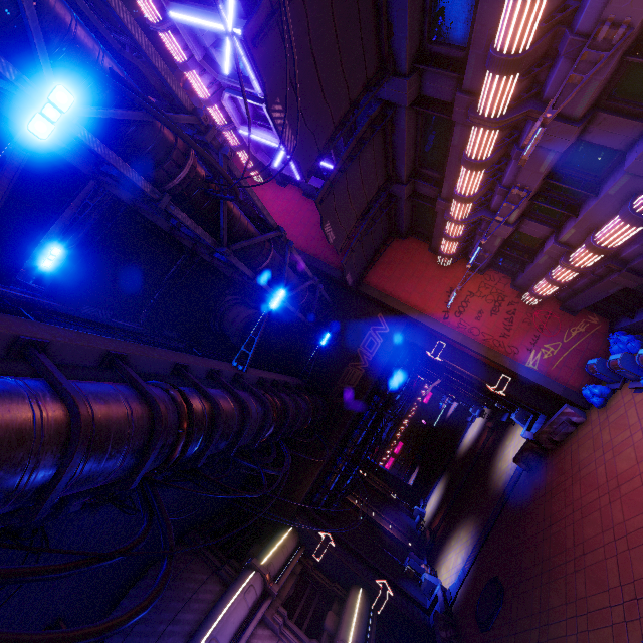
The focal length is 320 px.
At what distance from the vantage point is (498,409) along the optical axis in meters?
25.4

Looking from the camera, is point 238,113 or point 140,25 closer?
point 238,113

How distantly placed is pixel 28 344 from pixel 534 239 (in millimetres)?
16767

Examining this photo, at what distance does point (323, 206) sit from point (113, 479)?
924cm

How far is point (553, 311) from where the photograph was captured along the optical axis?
1623cm

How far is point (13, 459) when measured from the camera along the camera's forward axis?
3680 mm

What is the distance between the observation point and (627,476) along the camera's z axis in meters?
10.6

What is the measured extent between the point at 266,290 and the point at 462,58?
31.6 ft

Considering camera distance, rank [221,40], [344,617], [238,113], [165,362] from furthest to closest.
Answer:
1. [238,113]
2. [344,617]
3. [221,40]
4. [165,362]

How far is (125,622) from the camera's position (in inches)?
157

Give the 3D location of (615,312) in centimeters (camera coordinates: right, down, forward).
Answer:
(1401, -41, 1533)

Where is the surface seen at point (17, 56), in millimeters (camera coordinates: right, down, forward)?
(-4498, -3918, 4758)

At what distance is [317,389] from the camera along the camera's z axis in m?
20.1

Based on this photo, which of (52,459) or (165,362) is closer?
(52,459)

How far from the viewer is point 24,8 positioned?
4.20 meters

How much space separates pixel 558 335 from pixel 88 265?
20884 mm

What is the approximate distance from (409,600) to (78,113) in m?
24.9

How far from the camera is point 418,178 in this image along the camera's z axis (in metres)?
14.1

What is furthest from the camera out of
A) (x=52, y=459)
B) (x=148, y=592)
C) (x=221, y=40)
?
(x=221, y=40)

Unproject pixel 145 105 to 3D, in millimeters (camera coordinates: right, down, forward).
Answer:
(-2941, -3595, 5363)

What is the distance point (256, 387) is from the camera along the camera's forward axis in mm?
13117

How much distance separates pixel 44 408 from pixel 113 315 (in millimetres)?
10934

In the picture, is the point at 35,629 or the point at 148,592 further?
the point at 35,629
